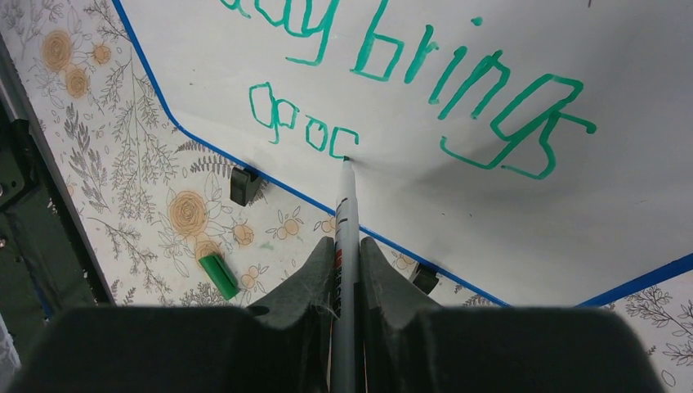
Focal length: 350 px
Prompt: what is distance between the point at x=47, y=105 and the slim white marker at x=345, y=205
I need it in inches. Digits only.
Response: 14.4

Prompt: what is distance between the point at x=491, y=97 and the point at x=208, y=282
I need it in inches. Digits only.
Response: 10.6

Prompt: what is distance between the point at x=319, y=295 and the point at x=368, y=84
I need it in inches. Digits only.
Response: 3.7

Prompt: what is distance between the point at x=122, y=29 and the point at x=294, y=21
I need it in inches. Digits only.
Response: 10.6

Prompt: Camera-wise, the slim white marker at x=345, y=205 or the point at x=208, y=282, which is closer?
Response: slim white marker at x=345, y=205

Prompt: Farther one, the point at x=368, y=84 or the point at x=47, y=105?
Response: point at x=47, y=105

